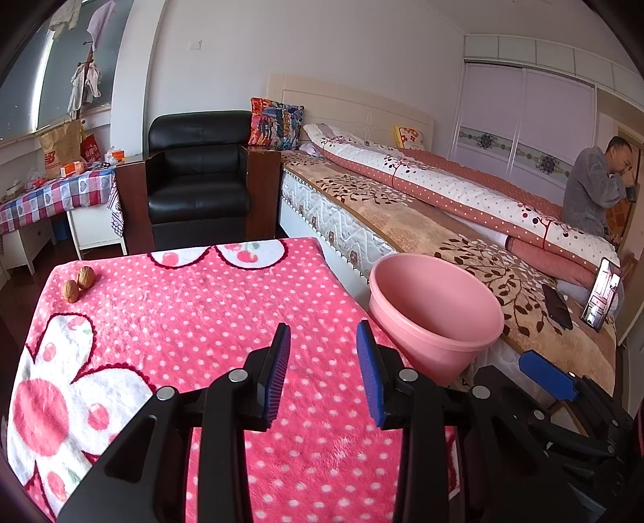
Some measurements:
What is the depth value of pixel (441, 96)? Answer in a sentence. Pixel (441, 96) sits 2.122 m from the camera.
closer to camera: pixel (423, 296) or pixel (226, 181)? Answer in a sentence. Of pixel (423, 296) and pixel (226, 181), the shallower in depth is pixel (423, 296).
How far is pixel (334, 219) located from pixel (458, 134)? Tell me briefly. Straight-line distance, pixel (334, 219) to pixel (458, 134): 2.725 m.
